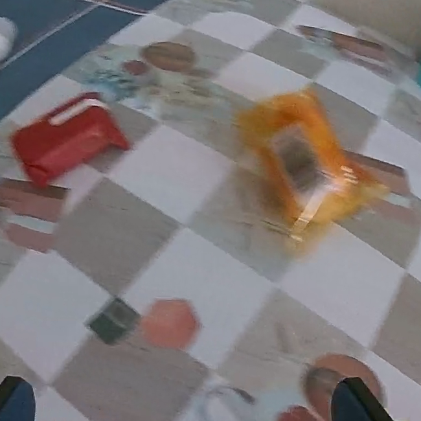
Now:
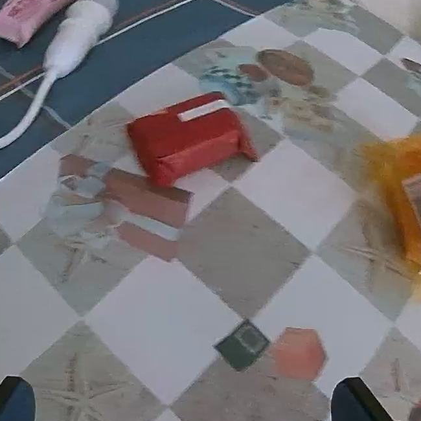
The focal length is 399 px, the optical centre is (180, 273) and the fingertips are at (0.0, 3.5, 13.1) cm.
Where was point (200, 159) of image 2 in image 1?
[71, 156]
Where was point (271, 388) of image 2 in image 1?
[143, 360]
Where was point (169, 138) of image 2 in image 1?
[43, 143]
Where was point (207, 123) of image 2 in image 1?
[76, 123]
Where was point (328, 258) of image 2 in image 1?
[199, 228]
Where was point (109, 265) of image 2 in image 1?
out of view
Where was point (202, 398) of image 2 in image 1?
[79, 374]
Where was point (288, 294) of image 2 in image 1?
[157, 268]
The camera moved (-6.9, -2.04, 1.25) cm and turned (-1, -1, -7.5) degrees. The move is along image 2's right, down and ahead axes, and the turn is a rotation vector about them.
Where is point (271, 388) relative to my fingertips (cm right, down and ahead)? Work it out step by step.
In image 1: (143, 360)
Lens distortion: small
With the camera's turn undone = (143, 360) rotated by (1, 1, 7.5) degrees = (140, 348)
Parallax in x = 140 − 271 = -131 px
Pixels from centre = 140 − 180 = -40 px
Depth = (focal length × move right − pixels from centre × move ahead) ÷ parallax = (399 × (-6.9) − (-40) × 1.25) ÷ (-131) = (-2753.1 − (-50)) ÷ (-131) = -2703.1 ÷ (-131) = 20.6 cm
Right of the camera ≈ 5.0 cm
Down from the camera ≈ 6.3 cm
Offset = (right, down, depth) − fingertips = (5.0, 6.3, 20.6) − (0.0, 3.5, 13.1) = (5.0, 2.8, 7.5) cm
Between the fingers? no
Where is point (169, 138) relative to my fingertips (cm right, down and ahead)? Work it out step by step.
In image 1: (43, 143)
Lens distortion: too large to triangulate
Estimated depth ≈ 22.8 cm
Right of the camera ≈ -0.7 cm
Down from the camera ≈ -8.0 cm
Offset = (right, down, depth) − fingertips = (-0.7, -8.0, 22.8) − (0.0, 3.5, 13.1) = (-0.7, -11.5, 9.7) cm
Between the fingers? no
